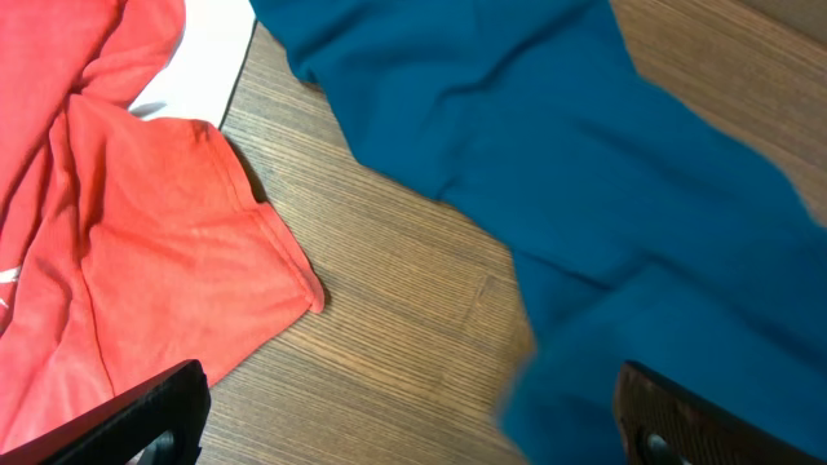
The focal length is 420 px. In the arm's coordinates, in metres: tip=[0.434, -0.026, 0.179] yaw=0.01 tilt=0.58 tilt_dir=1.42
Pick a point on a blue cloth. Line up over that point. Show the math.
Blue cloth: pixel (495, 103)
Spot straight below the gripper: (383, 316)
Error right in the image: about 0.076 m
Error up in the image: about 0.148 m
Image right, in the arm's axes = (cos(yaw), sin(yaw)) = (cos(0.01), sin(0.01)) = (1.000, 0.010)
Image up, in the arm's axes = (-sin(yaw), cos(yaw)) = (-0.010, 1.000)
Move = error right * image right + error up * image up = 0.076 * (1.000, 0.010) + 0.148 * (-0.010, 1.000) = (0.075, 0.149) m
Target = tip + move = (0.434, -0.026) + (0.075, 0.149) = (0.509, 0.123) m
Distance to move = sqrt(0.075^2 + 0.149^2) = 0.167 m
Lined up before moving (within 0.02 m)? 0.167 >= 0.02, so no
